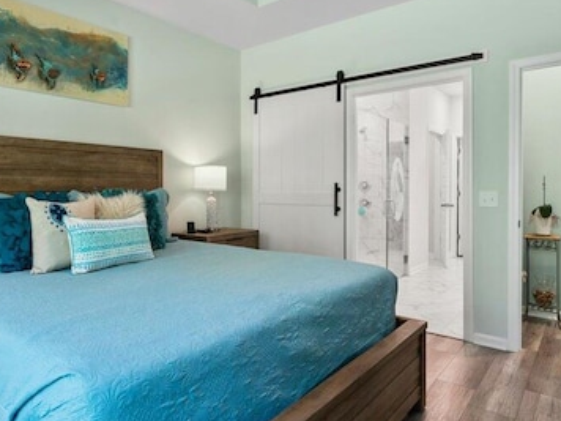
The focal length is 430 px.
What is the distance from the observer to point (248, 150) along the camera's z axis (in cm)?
458

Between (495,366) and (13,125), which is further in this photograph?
(495,366)

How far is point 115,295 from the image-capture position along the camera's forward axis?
153cm

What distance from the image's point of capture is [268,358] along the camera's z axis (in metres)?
1.35

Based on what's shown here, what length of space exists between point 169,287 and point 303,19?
9.78ft

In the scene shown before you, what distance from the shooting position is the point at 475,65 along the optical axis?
11.1 ft

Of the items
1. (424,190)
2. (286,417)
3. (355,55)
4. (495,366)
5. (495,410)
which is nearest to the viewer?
(286,417)

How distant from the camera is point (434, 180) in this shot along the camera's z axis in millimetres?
6869

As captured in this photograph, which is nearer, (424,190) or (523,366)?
(523,366)

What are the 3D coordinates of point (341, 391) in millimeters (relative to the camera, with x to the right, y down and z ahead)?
(191, 621, 1565)

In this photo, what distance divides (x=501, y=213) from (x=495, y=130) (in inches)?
23.3

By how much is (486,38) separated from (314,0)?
126 cm

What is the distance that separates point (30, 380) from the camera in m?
0.97

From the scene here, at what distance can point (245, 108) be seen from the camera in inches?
181

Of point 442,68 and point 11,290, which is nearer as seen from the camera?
point 11,290

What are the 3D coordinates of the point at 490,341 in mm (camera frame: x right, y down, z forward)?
(1447, 920, 3418)

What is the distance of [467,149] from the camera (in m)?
3.45

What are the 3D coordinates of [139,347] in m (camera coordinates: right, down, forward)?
(-0.37, 0.36, 1.08)

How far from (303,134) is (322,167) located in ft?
1.23

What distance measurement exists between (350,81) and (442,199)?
3.86 meters

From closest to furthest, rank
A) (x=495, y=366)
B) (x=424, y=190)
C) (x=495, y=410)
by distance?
(x=495, y=410)
(x=495, y=366)
(x=424, y=190)

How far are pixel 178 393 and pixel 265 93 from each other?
3760 mm

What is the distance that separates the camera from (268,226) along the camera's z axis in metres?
4.50
